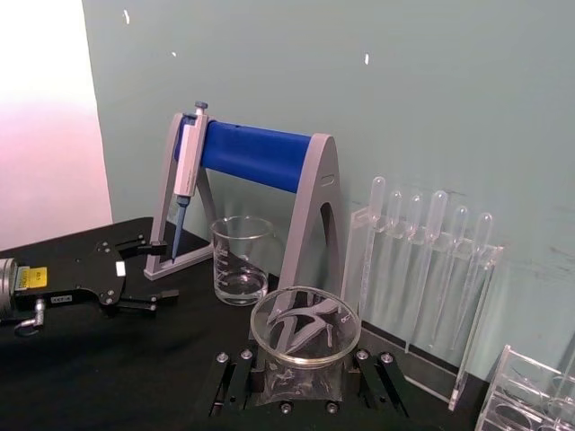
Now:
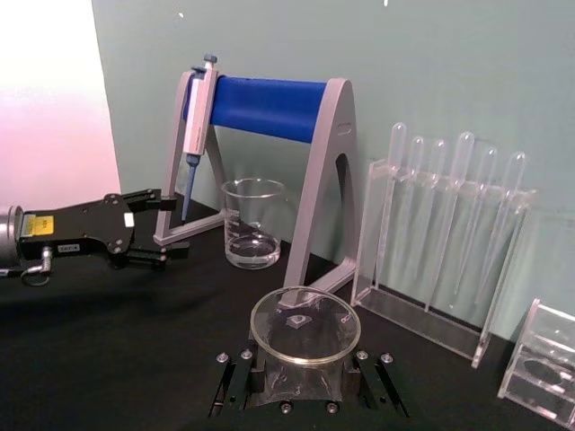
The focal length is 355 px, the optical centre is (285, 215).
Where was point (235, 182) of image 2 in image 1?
[225, 220]
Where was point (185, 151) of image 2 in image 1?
[176, 191]
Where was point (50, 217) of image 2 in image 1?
[44, 269]
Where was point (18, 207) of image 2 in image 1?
[13, 260]
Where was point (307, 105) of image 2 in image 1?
[293, 157]
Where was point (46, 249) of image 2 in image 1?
[39, 301]
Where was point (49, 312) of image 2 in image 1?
[39, 355]
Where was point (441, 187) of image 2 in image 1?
[417, 240]
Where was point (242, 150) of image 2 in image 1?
[231, 185]
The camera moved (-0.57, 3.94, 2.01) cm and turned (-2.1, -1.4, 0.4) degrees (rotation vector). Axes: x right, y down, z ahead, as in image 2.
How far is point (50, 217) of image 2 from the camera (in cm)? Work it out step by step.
Same point in image 1: (44, 269)
Lens distortion: small
Corrected for the turn = (44, 269) rotated by (2.1, 1.4, -0.4) degrees = (58, 257)
Shift in y = 257 - 217 = 40 px
Pixels from centre = 257 - 215 = 42 px
Depth = (focal length * move down - pixels from centre * move ahead) / shift = (355 * 3.94 - 42 * 2.01) / 40 = (1398.7 - 84.42) / 40 = 1314.28 / 40 = 32.9 cm
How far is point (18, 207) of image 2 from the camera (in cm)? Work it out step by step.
Same point in image 1: (13, 260)
Lens distortion: small
Corrected for the turn = (13, 260) rotated by (2.1, 1.4, -0.4) degrees = (28, 248)
Shift in y = 248 - 207 = 41 px
Pixels from centre = 248 - 215 = 33 px
Depth = (focal length * move down - pixels from centre * move ahead) / shift = (355 * 3.94 - 33 * 2.01) / 41 = (1398.7 - 66.33) / 41 = 1332.37 / 41 = 32.5 cm
